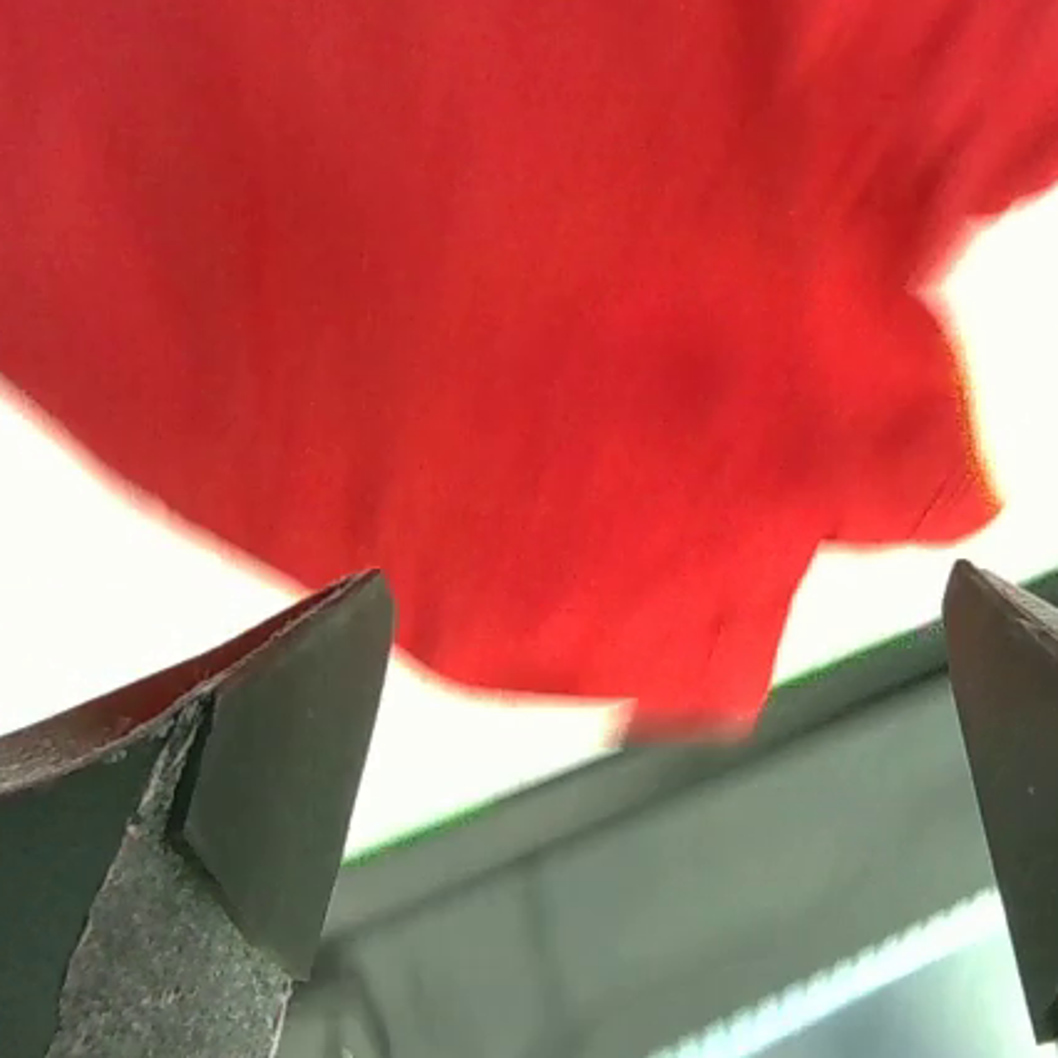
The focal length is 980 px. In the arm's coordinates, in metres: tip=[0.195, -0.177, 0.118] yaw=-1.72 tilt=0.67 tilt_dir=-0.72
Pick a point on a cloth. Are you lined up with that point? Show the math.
Cloth: at (478, 234)
Going straight down, the gripper lands at: (507, 429)
Error right in the image ~ -0.004 m
Error up in the image ~ 0.046 m
Image right, in the arm's axes = (cos(yaw), sin(yaw)) = (cos(-1.72), sin(-1.72)) = (-0.149, -0.989)
Image up, in the arm's axes = (-sin(yaw), cos(yaw)) = (0.989, -0.149)
Move = error right * image right + error up * image up = -0.004 * (-0.149, -0.989) + 0.046 * (0.989, -0.149) = (0.046, -0.003) m
Target = tip + move = (0.195, -0.177) + (0.046, -0.003) = (0.241, -0.180) m
Distance to move = sqrt(0.046**2 + (-0.003)**2) = 0.046 m
Lined up (within 0.02 m)? 0.046 >= 0.02, so no
